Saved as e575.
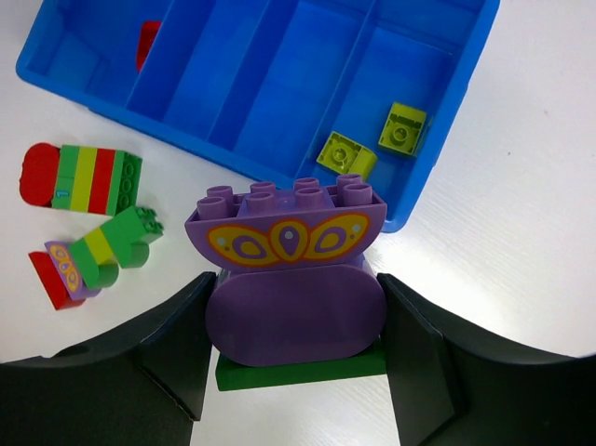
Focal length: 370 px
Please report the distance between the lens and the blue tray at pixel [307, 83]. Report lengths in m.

0.357

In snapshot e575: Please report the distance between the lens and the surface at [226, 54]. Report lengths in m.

0.368

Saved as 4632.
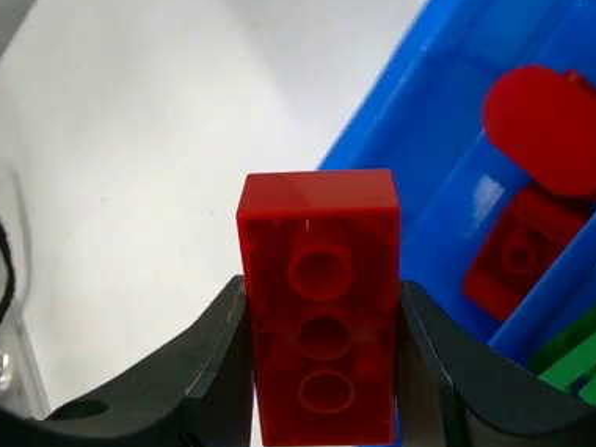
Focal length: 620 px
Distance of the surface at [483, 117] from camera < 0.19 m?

nope

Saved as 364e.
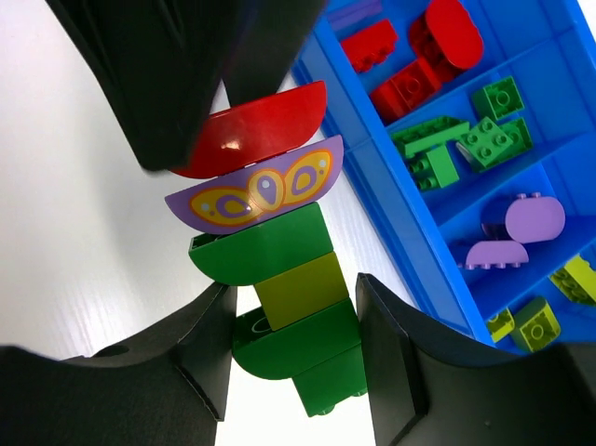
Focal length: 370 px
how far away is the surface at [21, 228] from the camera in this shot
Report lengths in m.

0.258

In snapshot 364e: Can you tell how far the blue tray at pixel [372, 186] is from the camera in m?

0.292

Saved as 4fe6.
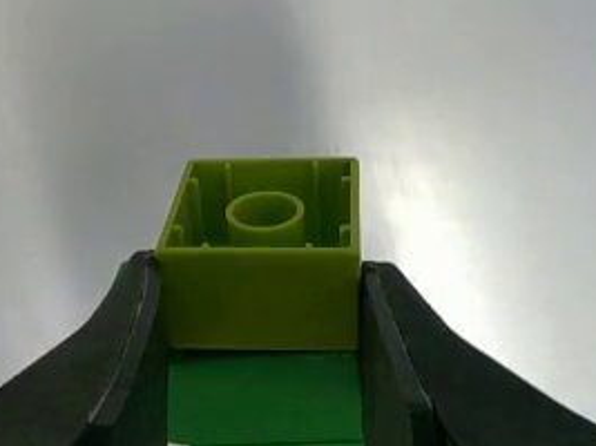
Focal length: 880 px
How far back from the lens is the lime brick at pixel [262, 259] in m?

0.133

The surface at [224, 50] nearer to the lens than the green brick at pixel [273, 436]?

nope

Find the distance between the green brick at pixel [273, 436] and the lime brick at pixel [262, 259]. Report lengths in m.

0.033

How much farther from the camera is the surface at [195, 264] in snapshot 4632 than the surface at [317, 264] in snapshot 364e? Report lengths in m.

0.283

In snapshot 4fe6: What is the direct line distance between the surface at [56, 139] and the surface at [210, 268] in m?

0.154

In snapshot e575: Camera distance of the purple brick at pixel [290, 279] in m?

0.119

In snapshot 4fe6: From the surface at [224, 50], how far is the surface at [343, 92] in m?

0.039

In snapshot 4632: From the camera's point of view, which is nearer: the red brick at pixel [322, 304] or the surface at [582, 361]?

red brick at pixel [322, 304]

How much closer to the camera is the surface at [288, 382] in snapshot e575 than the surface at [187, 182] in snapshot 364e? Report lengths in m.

0.154

